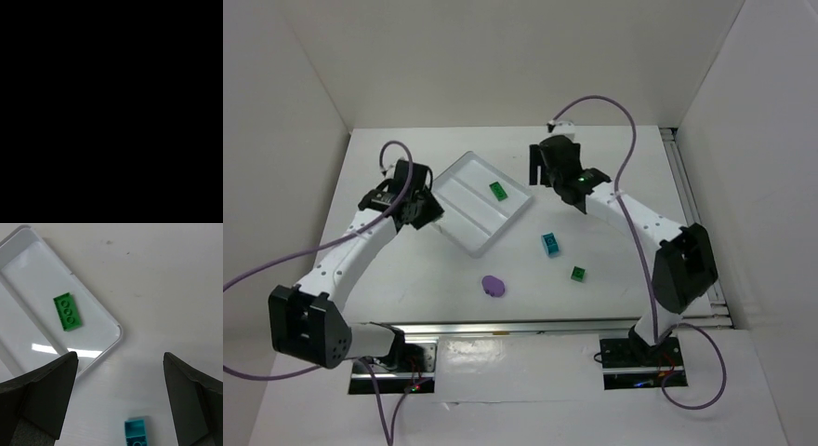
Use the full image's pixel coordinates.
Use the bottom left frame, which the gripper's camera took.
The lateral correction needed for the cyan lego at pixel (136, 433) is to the right.
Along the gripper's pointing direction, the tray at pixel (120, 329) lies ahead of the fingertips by 0.128 metres.
